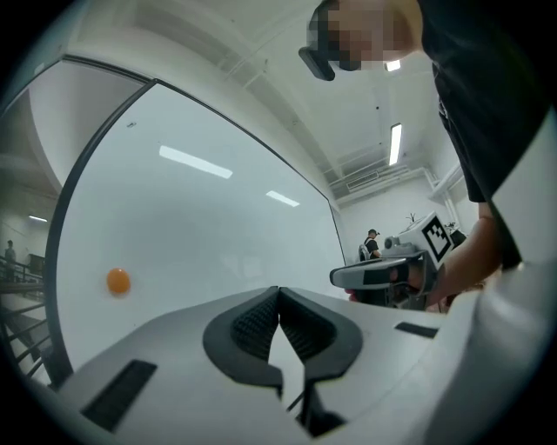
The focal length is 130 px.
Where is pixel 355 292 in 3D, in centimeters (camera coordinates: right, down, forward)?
(12.6, 11.5, 18.2)

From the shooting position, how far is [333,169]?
10.655ft

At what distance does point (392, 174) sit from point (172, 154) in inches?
177.53

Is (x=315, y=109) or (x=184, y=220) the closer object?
(x=184, y=220)

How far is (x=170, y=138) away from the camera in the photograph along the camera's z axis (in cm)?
19.4

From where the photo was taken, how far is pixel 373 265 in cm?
14.4

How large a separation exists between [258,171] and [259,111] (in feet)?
5.721

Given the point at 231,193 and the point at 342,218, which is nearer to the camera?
the point at 231,193

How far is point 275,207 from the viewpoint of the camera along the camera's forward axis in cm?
41.2

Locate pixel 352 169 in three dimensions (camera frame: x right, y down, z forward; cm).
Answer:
(210.7, -151.4, 327.9)

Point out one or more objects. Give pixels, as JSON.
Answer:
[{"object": "magnet", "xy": [118, 281]}]

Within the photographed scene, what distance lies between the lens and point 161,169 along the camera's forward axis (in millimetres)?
175

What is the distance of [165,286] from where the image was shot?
140mm

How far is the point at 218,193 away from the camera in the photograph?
26.2 centimetres

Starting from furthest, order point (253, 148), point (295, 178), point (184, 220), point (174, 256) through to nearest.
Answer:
point (295, 178) > point (253, 148) > point (184, 220) > point (174, 256)

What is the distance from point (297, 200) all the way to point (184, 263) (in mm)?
481

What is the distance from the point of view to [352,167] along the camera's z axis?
3.214 m

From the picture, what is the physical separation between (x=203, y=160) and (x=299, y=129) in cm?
262.6
